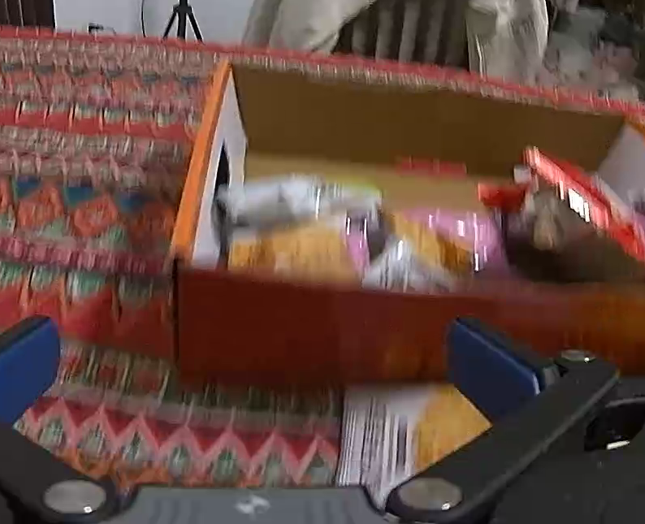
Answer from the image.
Could you tell me how far apart pixel (539, 10) and pixel (51, 212) really are in m?
1.091
Pixel (525, 102) and pixel (275, 166): distance in m?
0.193
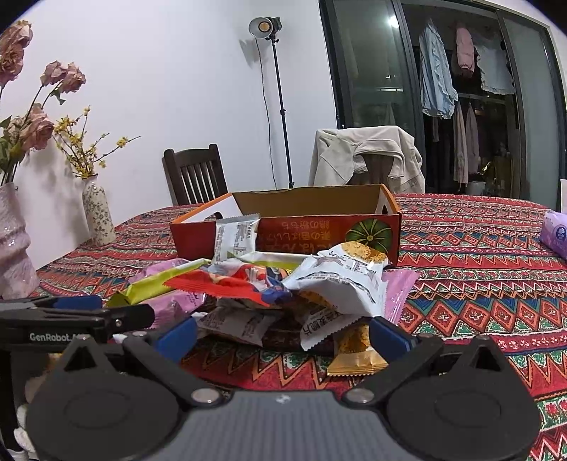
Could you tell me how far apart pixel (271, 239) and pixel (391, 191) really are in m?
1.016
Pixel (266, 137) and pixel (457, 76): distance in m?
2.172
